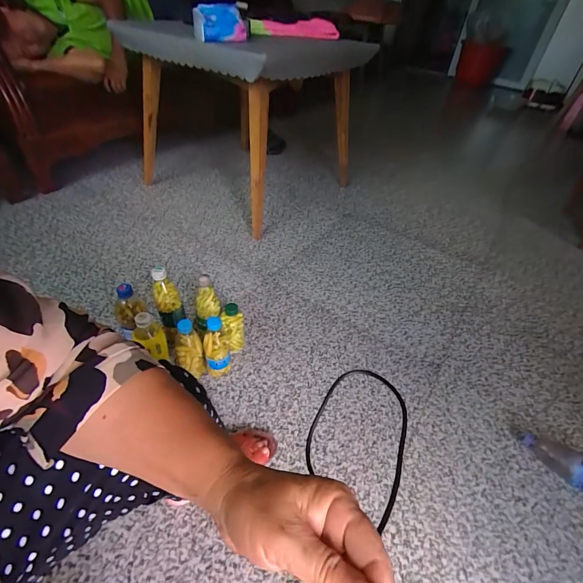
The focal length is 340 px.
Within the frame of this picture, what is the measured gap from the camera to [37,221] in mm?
1323

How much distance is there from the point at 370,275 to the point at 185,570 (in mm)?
943

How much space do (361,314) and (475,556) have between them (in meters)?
0.616

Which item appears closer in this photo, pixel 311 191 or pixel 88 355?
pixel 88 355

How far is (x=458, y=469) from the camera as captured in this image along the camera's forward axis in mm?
745

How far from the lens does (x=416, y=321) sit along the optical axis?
1064 millimetres

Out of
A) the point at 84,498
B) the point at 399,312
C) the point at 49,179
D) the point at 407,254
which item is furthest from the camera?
the point at 49,179

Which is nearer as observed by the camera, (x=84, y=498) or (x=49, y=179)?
(x=84, y=498)

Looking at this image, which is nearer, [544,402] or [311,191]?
[544,402]

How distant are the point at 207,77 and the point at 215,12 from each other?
244 mm

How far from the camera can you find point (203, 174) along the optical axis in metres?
1.770

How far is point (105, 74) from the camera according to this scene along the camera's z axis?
1444 mm

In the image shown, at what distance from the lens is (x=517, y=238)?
150.8 cm

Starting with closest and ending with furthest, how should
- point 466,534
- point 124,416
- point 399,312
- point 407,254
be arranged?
1. point 124,416
2. point 466,534
3. point 399,312
4. point 407,254

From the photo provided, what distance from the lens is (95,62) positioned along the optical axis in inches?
54.72

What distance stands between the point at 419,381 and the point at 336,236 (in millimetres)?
673

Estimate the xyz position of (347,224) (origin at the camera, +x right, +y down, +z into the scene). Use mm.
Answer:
(235, -283, 1443)

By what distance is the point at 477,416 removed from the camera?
0.842 m

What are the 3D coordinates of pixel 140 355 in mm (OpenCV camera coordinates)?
(-128, 54, 292)

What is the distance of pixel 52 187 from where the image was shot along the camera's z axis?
1531mm

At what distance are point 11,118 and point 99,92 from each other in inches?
13.93

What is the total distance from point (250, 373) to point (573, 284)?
126.6cm

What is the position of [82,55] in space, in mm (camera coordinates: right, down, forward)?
(-830, -941, 1365)
